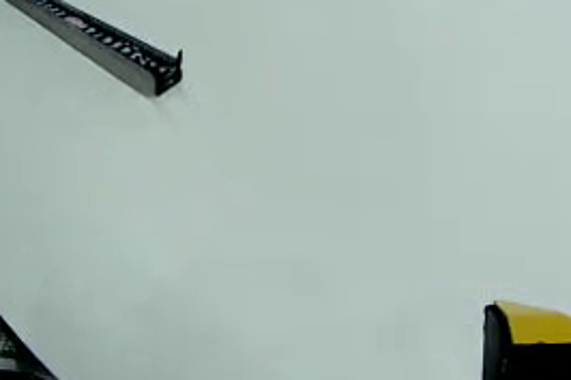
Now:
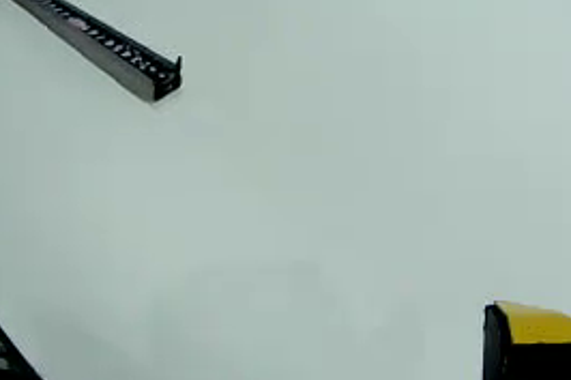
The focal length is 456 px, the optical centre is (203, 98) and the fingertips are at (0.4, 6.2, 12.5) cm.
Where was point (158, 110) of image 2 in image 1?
[160, 105]
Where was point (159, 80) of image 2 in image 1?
[160, 75]
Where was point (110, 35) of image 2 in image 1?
[108, 32]
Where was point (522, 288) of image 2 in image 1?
[522, 283]
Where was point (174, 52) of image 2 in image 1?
[174, 47]
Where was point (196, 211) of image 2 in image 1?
[203, 202]
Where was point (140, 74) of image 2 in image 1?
[140, 69]
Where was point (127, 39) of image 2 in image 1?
[126, 36]
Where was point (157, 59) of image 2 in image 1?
[157, 54]
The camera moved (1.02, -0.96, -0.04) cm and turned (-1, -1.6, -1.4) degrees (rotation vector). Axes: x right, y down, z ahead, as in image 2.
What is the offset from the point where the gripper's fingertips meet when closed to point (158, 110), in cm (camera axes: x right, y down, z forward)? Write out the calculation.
In image 1: (160, 105)
Lens distortion: small
With the camera's turn undone = (160, 105) rotated by (1, 1.6, 1.4) degrees = (173, 96)
Parallax in x = 173 - 158 = 15 px
Pixels from centre = 173 - 203 = -30 px
Depth = (focal length × move right - pixels from centre × move ahead) / parallax = (456 × 1.02 - (-30) × (-0.04)) / 15 = (465.12 - 1.2) / 15 = 463.92 / 15 = 30.9 cm
Right of the camera = (x - centre x) × depth / focal length = (158 - 203) × 30.9 / 456 = -3.0 cm
Down from the camera = (y - centre y) × depth / focal length = (110 - 98) × 30.9 / 456 = 0.8 cm
From the fingertips = (right, down, depth) - fingertips = (-3.0, 0.8, 30.9) - (0.4, 6.2, 12.5) = (-3.4, -5.4, 18.4) cm
Between the fingers? no
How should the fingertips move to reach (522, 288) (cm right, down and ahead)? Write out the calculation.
In image 1: (522, 283)
Lens distortion: too large to triangulate
Depth by eye ≈ 20.5 cm
Right of the camera ≈ 19.1 cm
Down from the camera ≈ 11.4 cm
From the fingertips = (right, down, depth) - fingertips = (19.1, 11.4, 20.5) - (0.4, 6.2, 12.5) = (18.7, 5.2, 8.0) cm
Between the fingers? no
